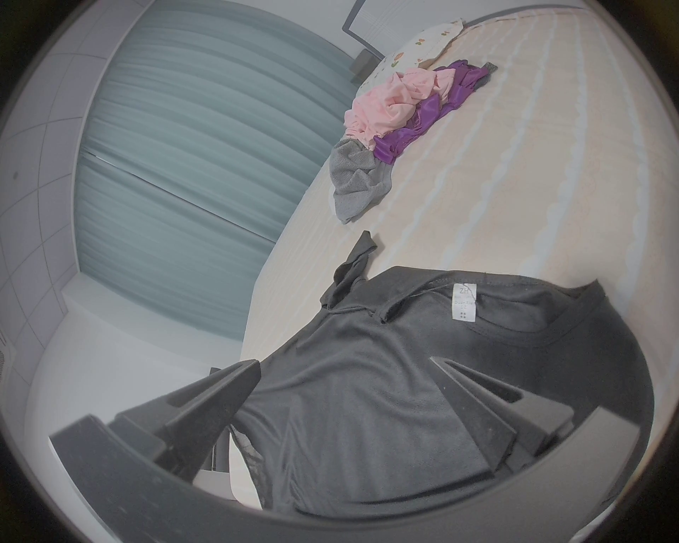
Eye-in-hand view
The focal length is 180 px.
Prompt: Pixel (404, 177) and pixel (280, 327): which one is nearer to the camera? Answer in a sentence.
Response: Of pixel (404, 177) and pixel (280, 327), the camera is closer to pixel (404, 177).

Prompt: Going by depth from the camera, is pixel (371, 159) the nearer one relative to pixel (349, 290)?
Response: No.

Prompt: I want to know how far pixel (272, 181) is from the camera. Use mm. Roughly is fine. Answer in a sentence.
Response: Pixel (272, 181) sits 1342 mm from the camera.

Prompt: Guess how far pixel (225, 138) is from the lens. Use mm. Roughly is fine. Answer in a sentence.
Response: Pixel (225, 138) sits 1055 mm from the camera.

Prompt: What's the distance to pixel (325, 223) from the camera position? Use mm. Roughly is fine. Answer in a sentence.
Response: Measured from the camera, pixel (325, 223) is 525 mm away.

